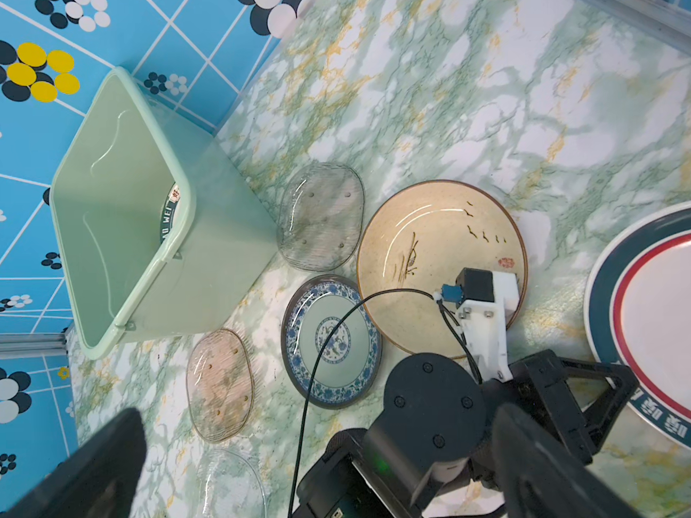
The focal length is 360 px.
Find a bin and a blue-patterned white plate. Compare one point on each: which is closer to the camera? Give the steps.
Bin: pixel (150, 288), depth ≈ 41.4 cm
Blue-patterned white plate: pixel (324, 299), depth ≈ 47.8 cm
Comparison: 41.4 < 47.8
Closer to the camera: bin
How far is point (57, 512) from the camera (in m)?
0.064
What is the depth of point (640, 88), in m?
0.331
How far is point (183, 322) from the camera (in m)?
0.509
